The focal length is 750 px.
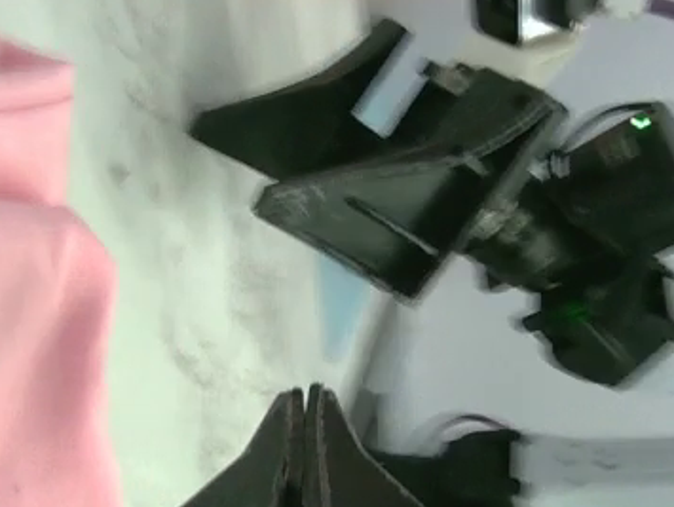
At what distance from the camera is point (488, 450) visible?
60.3 centimetres

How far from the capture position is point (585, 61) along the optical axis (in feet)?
2.489

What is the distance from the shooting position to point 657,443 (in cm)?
56.3

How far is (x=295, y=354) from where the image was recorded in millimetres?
506

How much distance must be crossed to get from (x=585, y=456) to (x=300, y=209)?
0.399 m

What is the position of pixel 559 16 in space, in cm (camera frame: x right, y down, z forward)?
(9.8, -10.5, 34.1)

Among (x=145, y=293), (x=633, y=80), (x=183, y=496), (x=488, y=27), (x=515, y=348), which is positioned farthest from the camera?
(x=515, y=348)

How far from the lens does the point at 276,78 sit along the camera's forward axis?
471mm

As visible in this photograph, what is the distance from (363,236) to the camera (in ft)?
0.984

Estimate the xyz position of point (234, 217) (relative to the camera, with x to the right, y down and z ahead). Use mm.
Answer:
(-55, -19, 401)

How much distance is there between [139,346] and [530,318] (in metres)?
0.226

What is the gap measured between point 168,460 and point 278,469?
9.68 inches

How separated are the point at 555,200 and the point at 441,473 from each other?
0.303 m

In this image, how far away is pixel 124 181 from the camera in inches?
11.53

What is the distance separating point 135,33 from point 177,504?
0.673ft

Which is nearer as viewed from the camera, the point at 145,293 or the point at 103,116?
the point at 103,116

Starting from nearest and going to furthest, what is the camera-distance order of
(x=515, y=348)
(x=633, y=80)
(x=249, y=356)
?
(x=249, y=356) → (x=633, y=80) → (x=515, y=348)

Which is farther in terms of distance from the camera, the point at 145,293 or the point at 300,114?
the point at 300,114

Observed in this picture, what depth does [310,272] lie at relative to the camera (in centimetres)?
53.8

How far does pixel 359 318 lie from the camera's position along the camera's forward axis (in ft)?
2.264

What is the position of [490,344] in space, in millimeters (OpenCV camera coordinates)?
(191, 115, 930)

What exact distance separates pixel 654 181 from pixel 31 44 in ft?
0.911

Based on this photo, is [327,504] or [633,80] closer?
[327,504]
